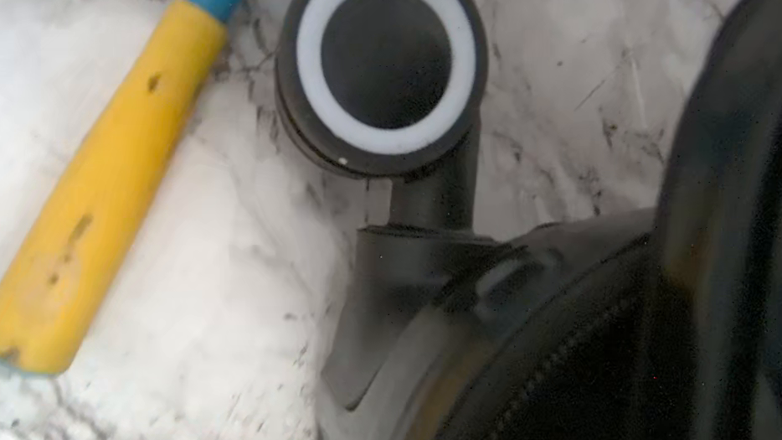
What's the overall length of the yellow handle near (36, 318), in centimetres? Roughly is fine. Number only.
10

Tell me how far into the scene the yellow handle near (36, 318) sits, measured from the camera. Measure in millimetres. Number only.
143

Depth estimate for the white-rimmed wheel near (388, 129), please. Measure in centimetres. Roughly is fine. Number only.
13

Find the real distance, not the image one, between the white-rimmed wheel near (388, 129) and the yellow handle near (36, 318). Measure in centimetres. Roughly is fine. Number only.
10

